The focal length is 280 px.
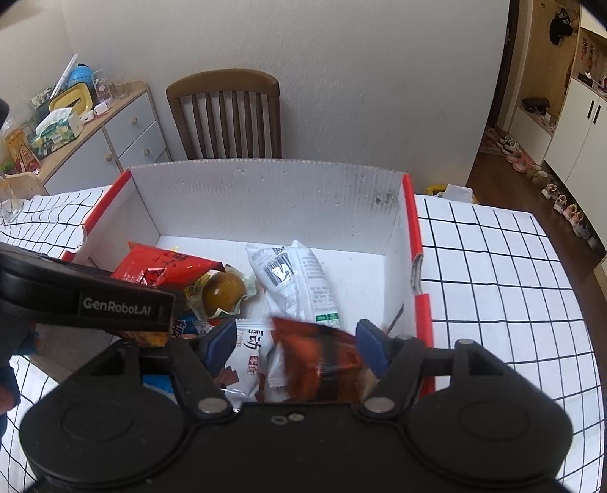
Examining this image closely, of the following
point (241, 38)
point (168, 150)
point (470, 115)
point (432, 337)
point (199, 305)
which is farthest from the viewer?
point (168, 150)

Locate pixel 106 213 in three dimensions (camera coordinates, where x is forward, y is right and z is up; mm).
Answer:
(224, -184, 43)

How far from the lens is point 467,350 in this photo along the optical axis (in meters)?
0.079

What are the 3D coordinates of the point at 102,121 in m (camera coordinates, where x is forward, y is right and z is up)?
(0.625, -0.589, 0.413)

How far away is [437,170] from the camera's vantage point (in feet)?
3.381

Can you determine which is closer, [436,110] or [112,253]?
[112,253]

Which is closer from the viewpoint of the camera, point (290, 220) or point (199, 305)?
point (199, 305)

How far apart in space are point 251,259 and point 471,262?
0.805 feet

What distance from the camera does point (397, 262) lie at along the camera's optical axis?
0.219 metres

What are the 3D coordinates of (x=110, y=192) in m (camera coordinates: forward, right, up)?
(0.228, -0.184, 0.065)

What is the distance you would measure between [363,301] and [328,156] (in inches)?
35.23

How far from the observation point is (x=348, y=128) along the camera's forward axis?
0.939m

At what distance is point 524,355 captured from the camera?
20.7 centimetres

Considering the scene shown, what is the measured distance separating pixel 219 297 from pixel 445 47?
3.246 ft

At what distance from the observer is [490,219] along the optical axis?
324 mm

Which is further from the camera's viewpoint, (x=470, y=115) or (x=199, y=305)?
(x=470, y=115)

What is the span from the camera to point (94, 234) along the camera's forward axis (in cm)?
21.2

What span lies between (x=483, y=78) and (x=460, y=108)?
0.162 m

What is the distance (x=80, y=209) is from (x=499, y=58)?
125.9 centimetres

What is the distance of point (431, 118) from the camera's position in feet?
2.805

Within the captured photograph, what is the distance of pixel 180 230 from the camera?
1.035 feet

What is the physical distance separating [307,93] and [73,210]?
795 millimetres

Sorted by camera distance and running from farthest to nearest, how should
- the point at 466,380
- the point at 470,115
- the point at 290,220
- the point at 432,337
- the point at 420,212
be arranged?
the point at 470,115 > the point at 420,212 > the point at 290,220 > the point at 432,337 > the point at 466,380
